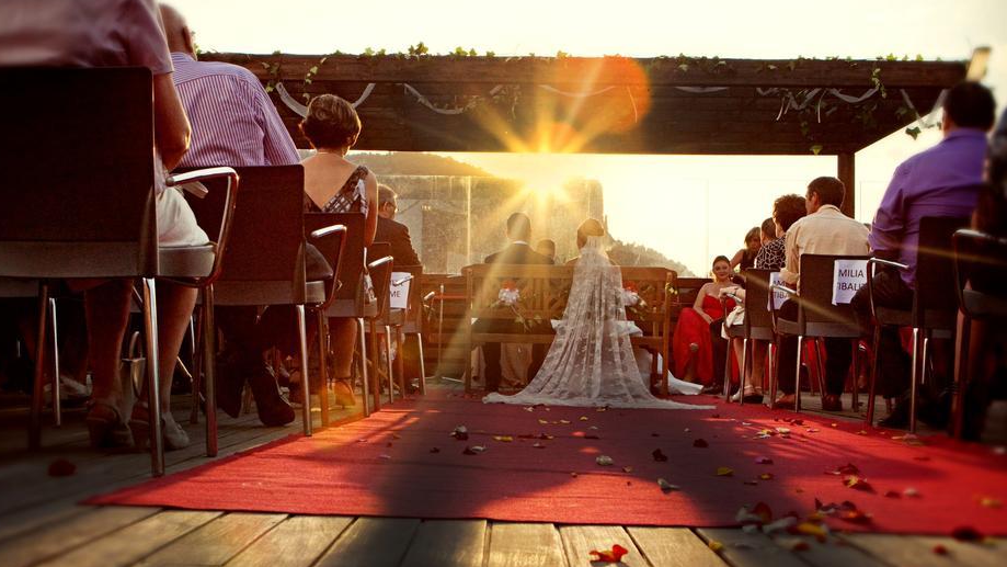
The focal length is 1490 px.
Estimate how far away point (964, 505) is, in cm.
271.2
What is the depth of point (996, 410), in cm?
268.3
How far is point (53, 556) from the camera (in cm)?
308.8
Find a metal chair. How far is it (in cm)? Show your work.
Pixel: (63, 199)
Endpoints: (42, 67), (157, 475)
Span in the image = √((157 - 42)² + (475 - 67)²) = 424 px
Real span ≈ 88.0 cm
Depth = focal length · real span / span in the image = 1490 · 88.0 / 424 = 309.2 cm
